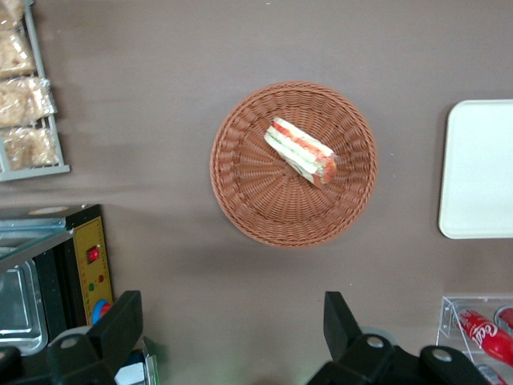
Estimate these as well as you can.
Q: Is the basket at pixel (x=240, y=188) more likely than the sandwich to fit entirely within the robot hand?
A: no
Q: Suppose a camera move to centre the tray at pixel (x=478, y=168) is too large. Which side of centre will the tray at pixel (x=478, y=168) end up on, right or left?
A: left
